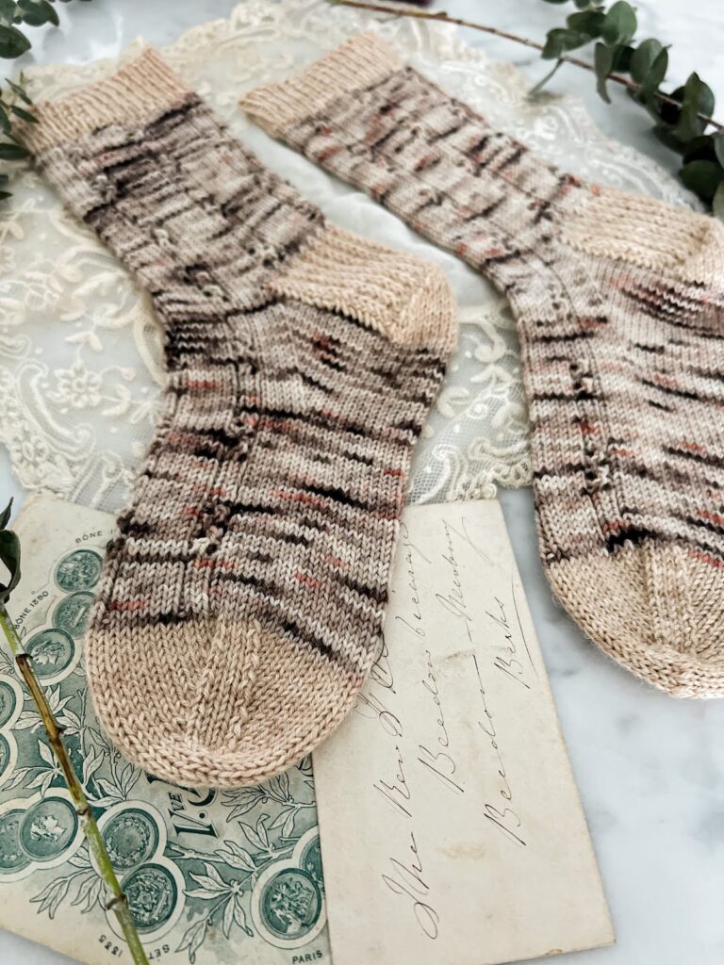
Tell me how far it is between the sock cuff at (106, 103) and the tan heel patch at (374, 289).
14.8 cm
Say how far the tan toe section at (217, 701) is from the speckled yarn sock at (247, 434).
10.8 cm
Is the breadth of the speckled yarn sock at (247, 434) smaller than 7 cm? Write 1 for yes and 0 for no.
0
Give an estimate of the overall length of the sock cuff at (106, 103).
7.1 cm
